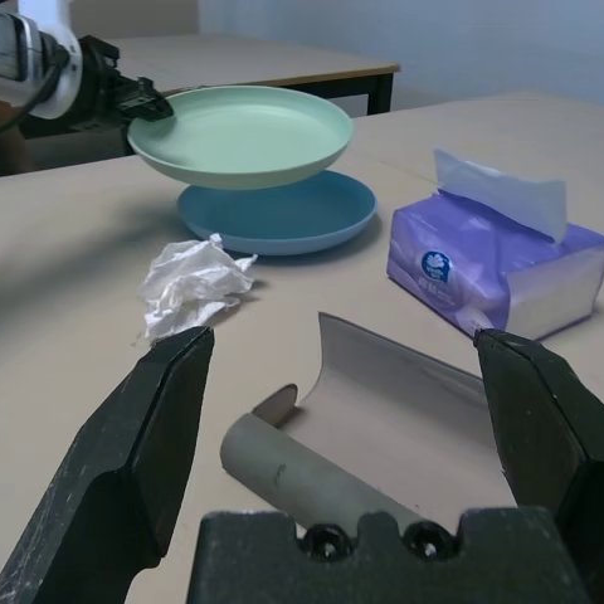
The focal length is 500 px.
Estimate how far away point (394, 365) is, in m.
0.25
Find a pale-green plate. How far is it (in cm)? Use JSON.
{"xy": [230, 137], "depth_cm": 46.8}
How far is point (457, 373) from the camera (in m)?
0.23
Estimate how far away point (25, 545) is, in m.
0.07
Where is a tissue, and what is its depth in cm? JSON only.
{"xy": [191, 282], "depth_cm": 33.6}
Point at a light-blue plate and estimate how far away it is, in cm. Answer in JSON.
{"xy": [312, 214], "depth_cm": 49.6}
